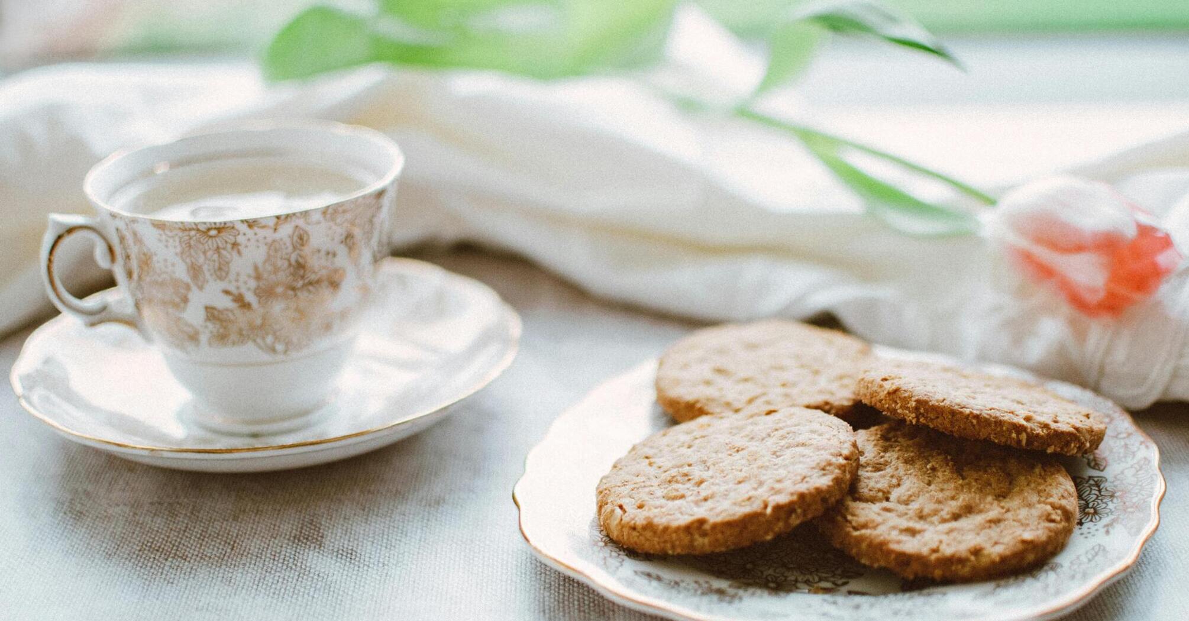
1. What is the depth separation between the stack of cookies at (843, 475) and the saucer at (364, 416), the farther of the two?
Options: 257 millimeters | 136 millimeters | 483 millimeters | 72 millimeters
72 millimeters
2. Report the depth value at the round cookie at (949, 507).
Options: 1171 millimeters | 344 millimeters | 635 millimeters
344 millimeters
3. In this image, is the spot at (686, 222) over 1000 millimeters away from the camera?
Options: Yes | No
No
4. What's the range from the camera to the white porcelain teacup at (242, 258)?
Options: 105 millimeters | 55 millimeters | 382 millimeters | 201 millimeters
382 millimeters
5. Tell me the distance between the camera and the spot at (888, 26).
Options: 270 millimeters | 743 millimeters | 448 millimeters
448 millimeters
6. I need to know if the spot at (1089, 195) is closer than 200 millimeters to the camera.
Options: Yes | No
No
7. How far from the camera would you say the spot at (687, 377) is?
Options: 196 millimeters | 856 millimeters | 1787 millimeters | 410 millimeters
410 millimeters
